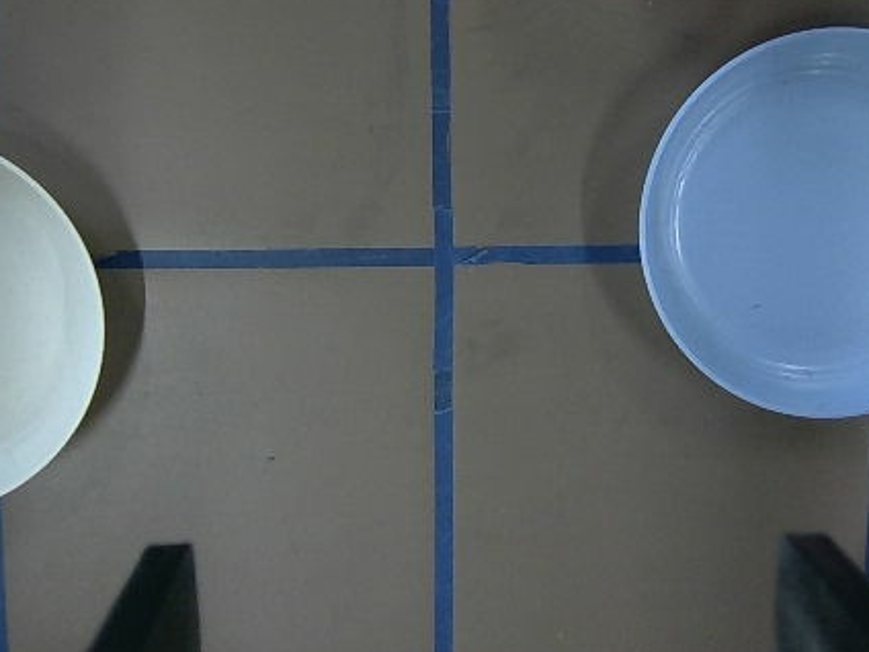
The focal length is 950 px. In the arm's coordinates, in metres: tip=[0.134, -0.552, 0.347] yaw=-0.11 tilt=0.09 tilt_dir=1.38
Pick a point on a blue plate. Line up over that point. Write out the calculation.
Blue plate: at (835, 220)
Where the gripper would land: (431, 310)
Gap right in the image: about 0.215 m
Gap up in the image: about 0.044 m
Image right, in the arm's axes = (cos(yaw), sin(yaw)) = (cos(-0.11), sin(-0.11)) = (0.994, -0.110)
Image up, in the arm's axes = (-sin(yaw), cos(yaw)) = (0.110, 0.994)
Move = gap right * image right + gap up * image up = 0.215 * (0.994, -0.110) + 0.044 * (0.110, 0.994) = (0.219, 0.020) m
New position = tip + move = (0.134, -0.552) + (0.219, 0.020) = (0.353, -0.532) m
Distance to move = sqrt(0.219^2 + 0.020^2) = 0.220 m
Lined up before the move (within 0.02 m)? 0.220 >= 0.02, so no
